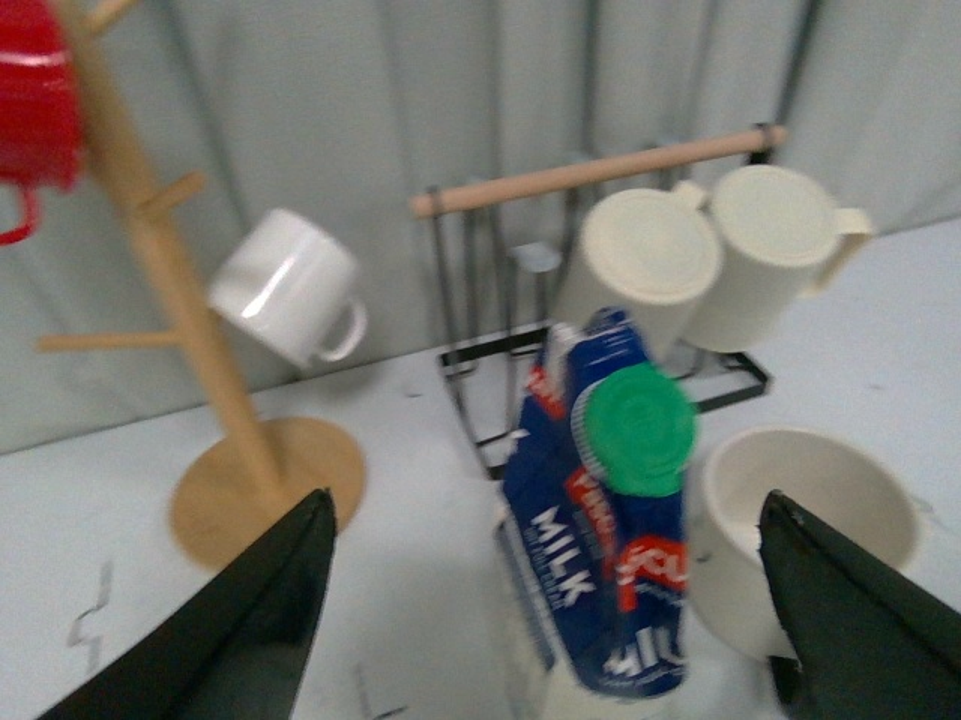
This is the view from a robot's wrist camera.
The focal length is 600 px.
Measured from the camera, the green cap is 15.2 cm away.
With respect to the gripper tips, the lateral displacement of the small white mug seen at (786,236) is 15.9 cm to the right.
Distance from the claw tips to the cup seen at (286,288) is estimated at 24.3 cm.
The left-right offset of the wooden mug tree seen at (268,464) with respect to the end effector is 14.1 cm to the left.
